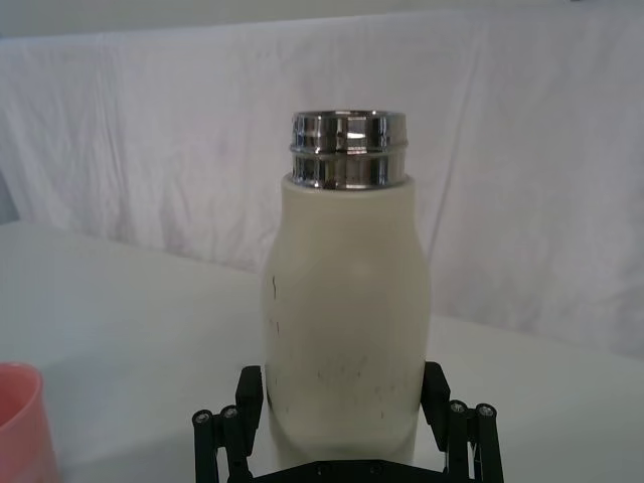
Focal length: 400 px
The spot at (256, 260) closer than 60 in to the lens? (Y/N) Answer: Y
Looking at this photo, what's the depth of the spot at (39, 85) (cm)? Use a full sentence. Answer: Looking through the camera, the spot at (39, 85) is about 67.0 cm away.
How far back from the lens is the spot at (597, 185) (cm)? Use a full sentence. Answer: The spot at (597, 185) lies at roughly 38.4 cm from the camera.
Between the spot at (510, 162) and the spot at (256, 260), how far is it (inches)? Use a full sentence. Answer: A straight line from the spot at (256, 260) to the spot at (510, 162) would be 14.6 in long.
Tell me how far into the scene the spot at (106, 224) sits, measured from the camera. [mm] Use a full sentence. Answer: The z-distance from the camera to the spot at (106, 224) is 719 mm.
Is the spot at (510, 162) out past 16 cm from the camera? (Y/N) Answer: Y
